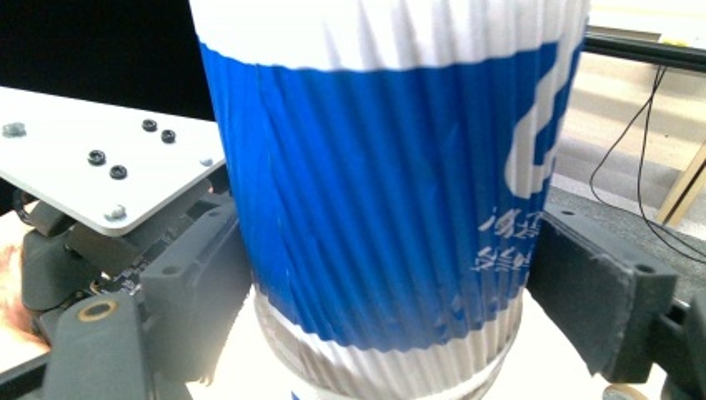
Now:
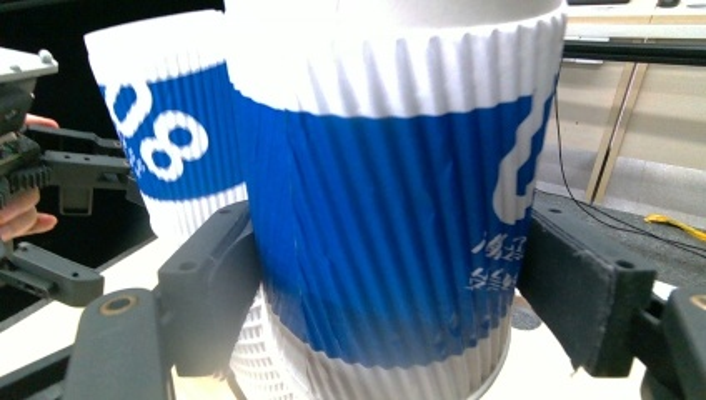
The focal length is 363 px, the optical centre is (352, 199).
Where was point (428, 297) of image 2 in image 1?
moved
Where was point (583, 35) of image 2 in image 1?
[702, 36]
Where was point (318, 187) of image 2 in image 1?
moved
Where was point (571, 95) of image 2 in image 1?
[667, 104]
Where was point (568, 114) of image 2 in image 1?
[659, 125]
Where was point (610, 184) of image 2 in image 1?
[690, 207]
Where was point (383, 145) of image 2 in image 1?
moved
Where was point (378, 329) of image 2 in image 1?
moved
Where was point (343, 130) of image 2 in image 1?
moved
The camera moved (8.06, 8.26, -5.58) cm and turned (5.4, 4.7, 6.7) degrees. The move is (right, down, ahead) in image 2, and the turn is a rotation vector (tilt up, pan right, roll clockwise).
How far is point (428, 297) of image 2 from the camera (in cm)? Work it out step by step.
In image 1: it moved, so can't triangulate
Depth ≈ 6.4 cm
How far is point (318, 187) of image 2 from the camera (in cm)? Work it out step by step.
In image 1: it moved, so can't triangulate
Depth ≈ 5.8 cm
